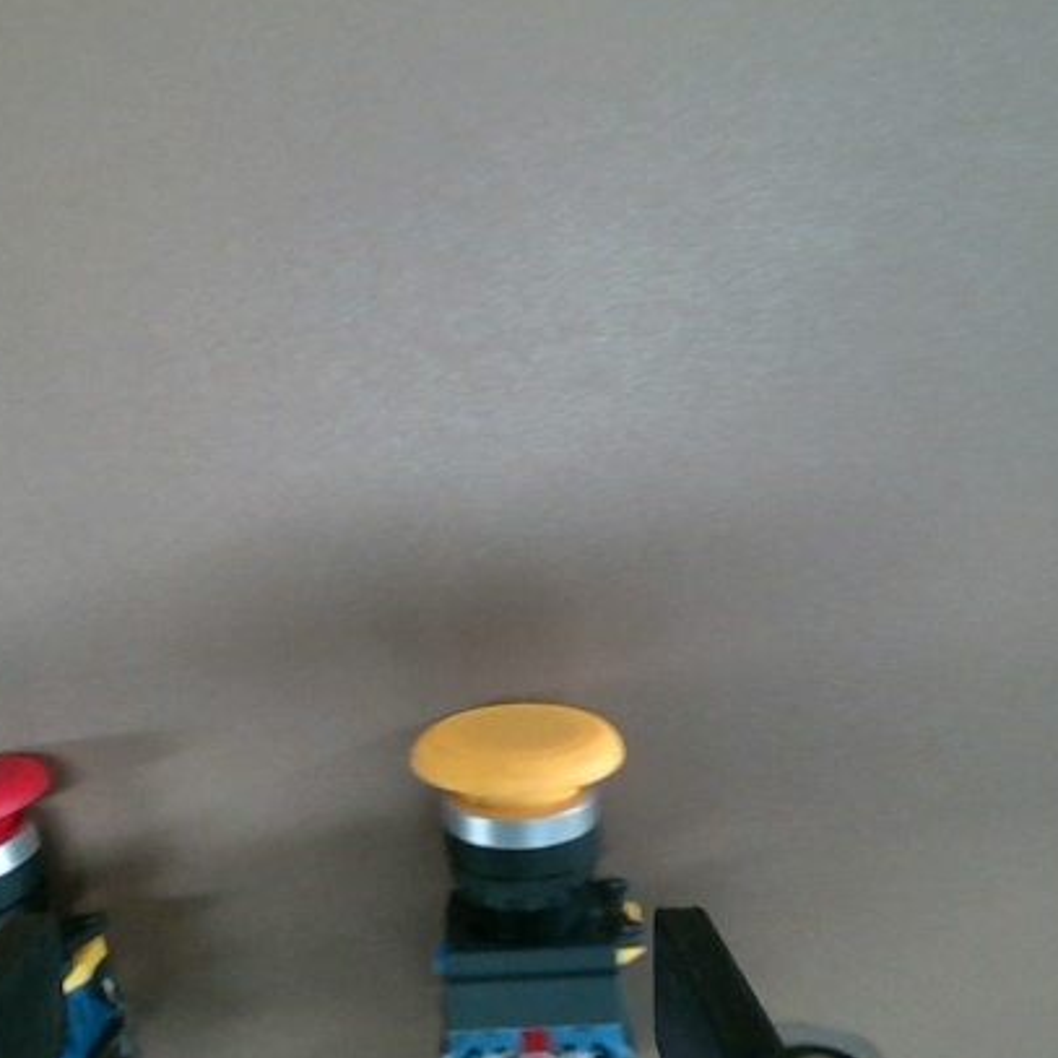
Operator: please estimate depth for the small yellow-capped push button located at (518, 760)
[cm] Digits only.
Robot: 18.0
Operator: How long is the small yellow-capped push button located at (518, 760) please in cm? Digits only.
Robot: 3.8
